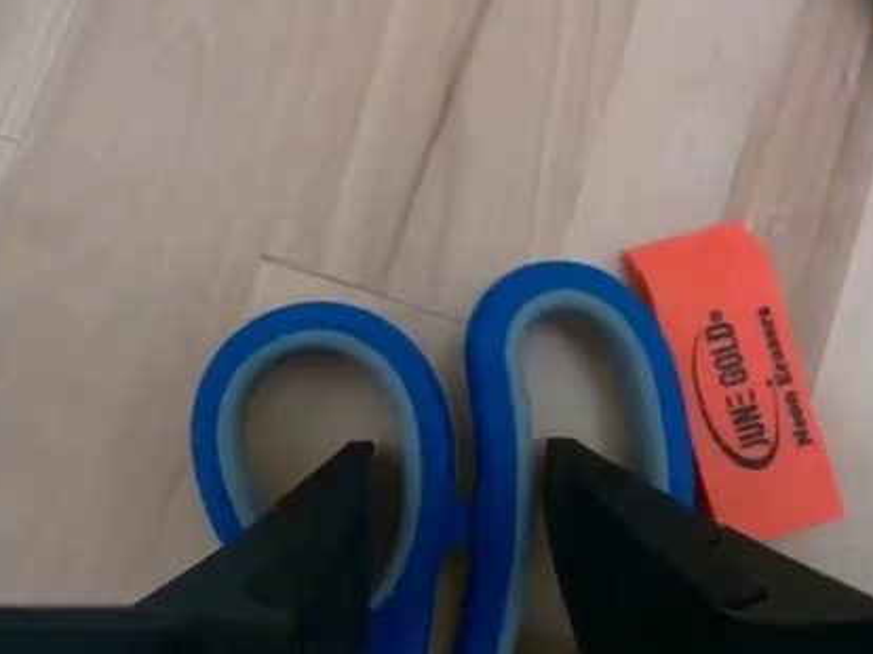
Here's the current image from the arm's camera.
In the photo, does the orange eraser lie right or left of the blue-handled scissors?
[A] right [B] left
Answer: [A]
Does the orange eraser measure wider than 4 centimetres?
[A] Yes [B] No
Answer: [B]
